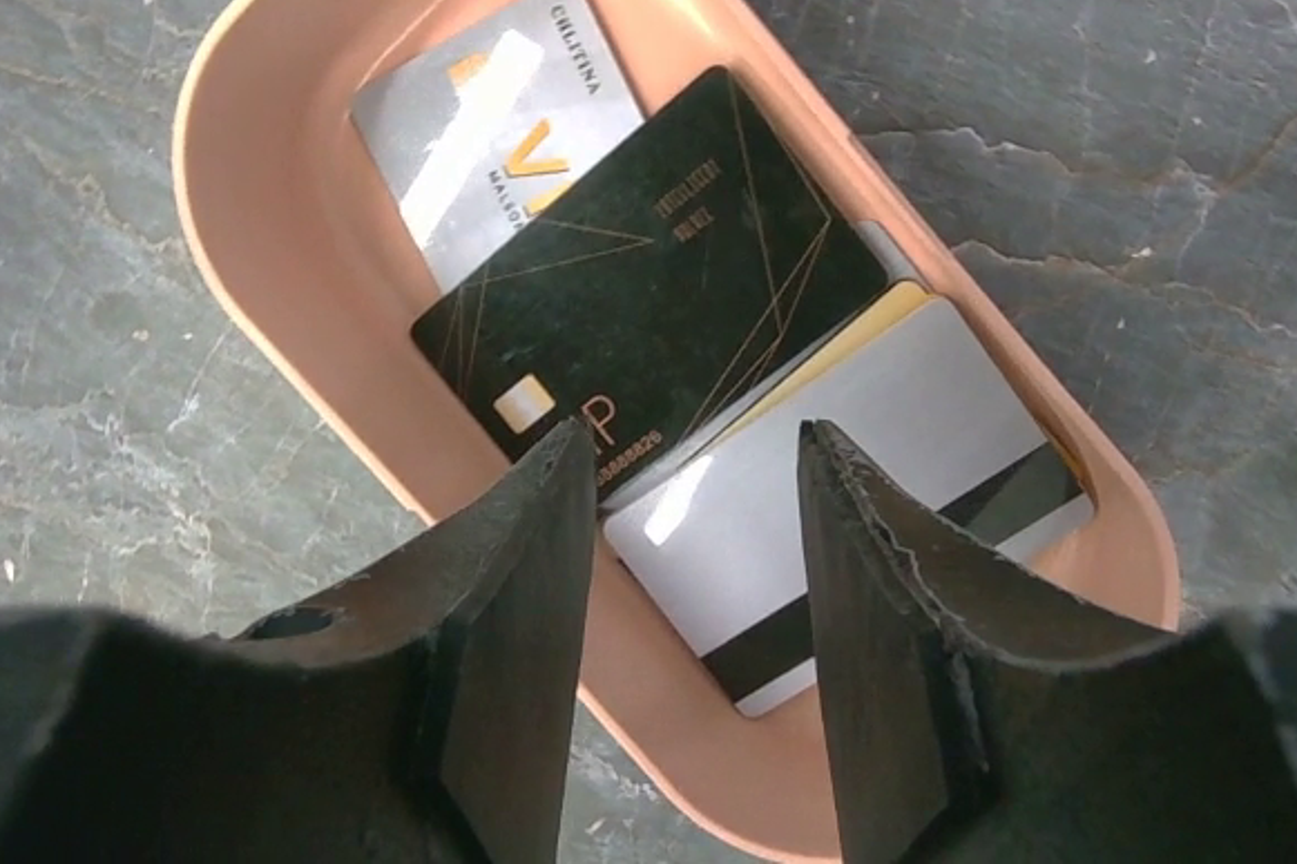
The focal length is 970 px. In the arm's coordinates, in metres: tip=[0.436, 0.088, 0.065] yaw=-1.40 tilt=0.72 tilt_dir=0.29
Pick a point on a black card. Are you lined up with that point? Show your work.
Black card: pixel (693, 266)
Going straight down, the gripper lands at: (720, 377)
Error right in the picture ≈ -0.005 m
Error up in the picture ≈ 0.022 m
Picture right, in the arm's axes = (cos(yaw), sin(yaw)) = (cos(-1.40), sin(-1.40)) = (0.170, -0.985)
Picture up, in the arm's axes = (-sin(yaw), cos(yaw)) = (0.985, 0.170)
Move = error right · picture right + error up · picture up = -0.005 · (0.170, -0.985) + 0.022 · (0.985, 0.170) = (0.021, 0.009) m
Goal = tip + move = (0.436, 0.088) + (0.021, 0.009) = (0.457, 0.097) m
Length of the move = √(0.021² + 0.009²) = 0.023 m
Lined up (within 0.02 m)? 0.023 ≥ 0.02, so no
